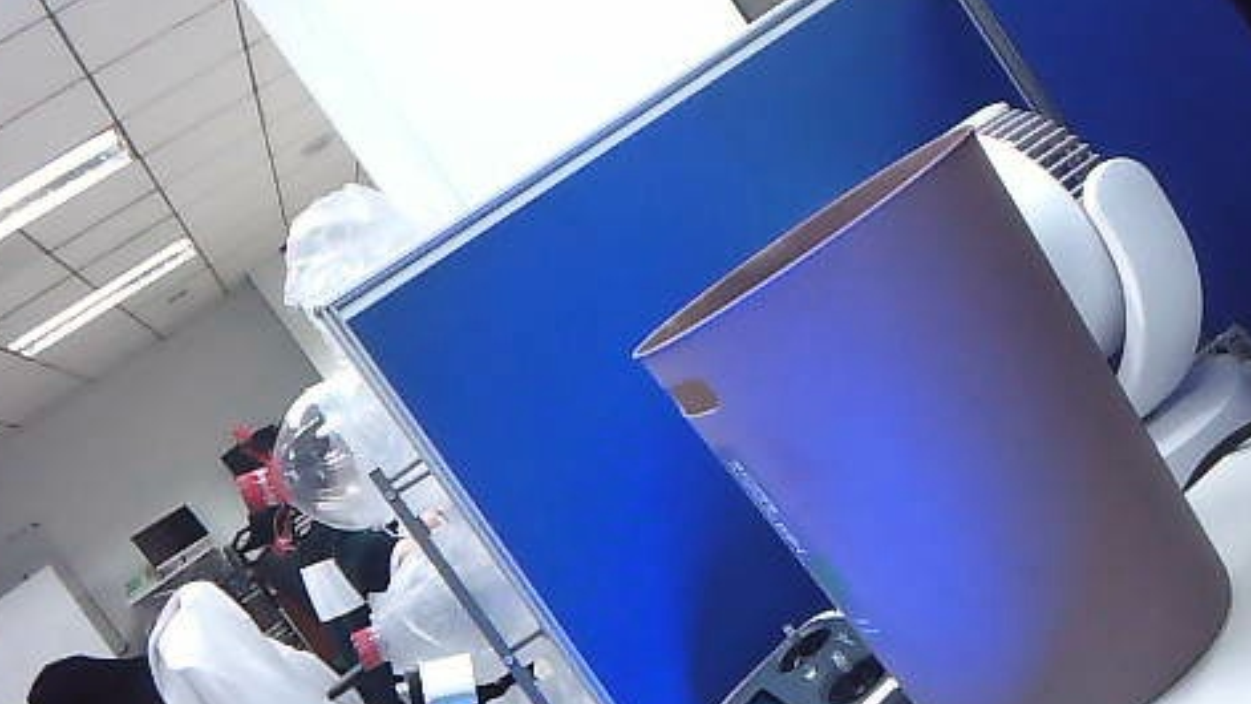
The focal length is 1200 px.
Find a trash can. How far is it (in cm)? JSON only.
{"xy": [896, 378], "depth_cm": 51.3}
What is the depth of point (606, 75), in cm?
212.8
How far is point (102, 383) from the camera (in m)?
5.66
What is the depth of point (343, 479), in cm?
183.5
